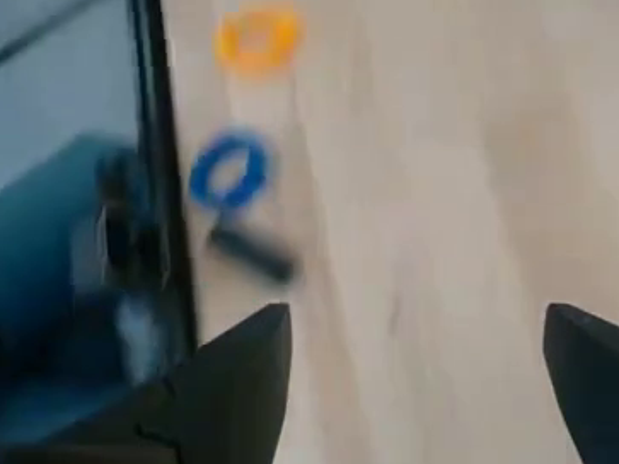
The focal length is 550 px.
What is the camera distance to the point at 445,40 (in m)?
0.289

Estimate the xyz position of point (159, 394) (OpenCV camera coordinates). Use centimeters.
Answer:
(-1.8, 2.0, 7.0)

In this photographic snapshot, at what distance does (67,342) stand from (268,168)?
18.3 centimetres

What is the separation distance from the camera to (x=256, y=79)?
1.155 ft

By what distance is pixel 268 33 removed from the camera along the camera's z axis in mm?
353

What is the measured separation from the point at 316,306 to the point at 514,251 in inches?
4.24

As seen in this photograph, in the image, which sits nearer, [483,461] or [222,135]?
[483,461]

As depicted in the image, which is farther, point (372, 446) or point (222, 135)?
point (222, 135)

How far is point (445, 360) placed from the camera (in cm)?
25.6

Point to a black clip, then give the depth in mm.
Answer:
(248, 251), 313 mm

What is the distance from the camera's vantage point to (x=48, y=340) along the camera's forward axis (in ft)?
1.296

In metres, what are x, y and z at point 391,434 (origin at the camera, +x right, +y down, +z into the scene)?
(0.040, 0.097, 0.263)

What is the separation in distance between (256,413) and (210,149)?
28.4 cm

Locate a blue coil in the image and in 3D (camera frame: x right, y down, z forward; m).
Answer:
(231,173), at (-0.047, -0.036, 0.346)

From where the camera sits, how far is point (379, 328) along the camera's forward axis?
10.90 inches

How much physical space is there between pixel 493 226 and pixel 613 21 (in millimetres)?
111

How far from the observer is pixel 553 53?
258 millimetres

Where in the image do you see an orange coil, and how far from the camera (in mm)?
(256, 38), 358 mm

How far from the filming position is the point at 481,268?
0.256 m
